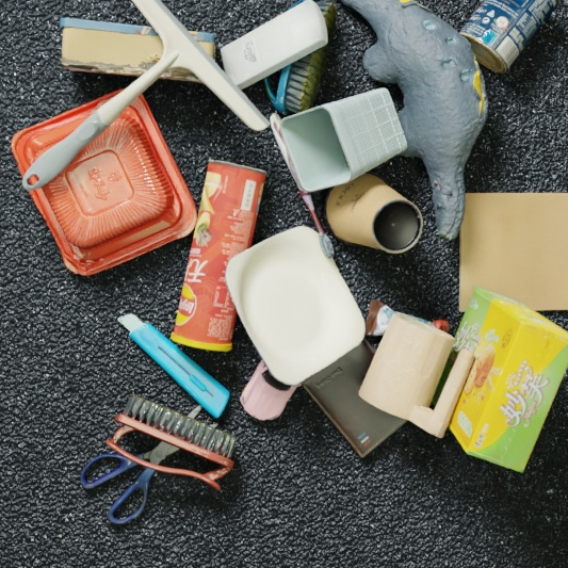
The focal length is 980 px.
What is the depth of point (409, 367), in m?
1.088
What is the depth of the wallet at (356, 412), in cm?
119.4
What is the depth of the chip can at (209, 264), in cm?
113.4
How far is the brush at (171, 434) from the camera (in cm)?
112.6
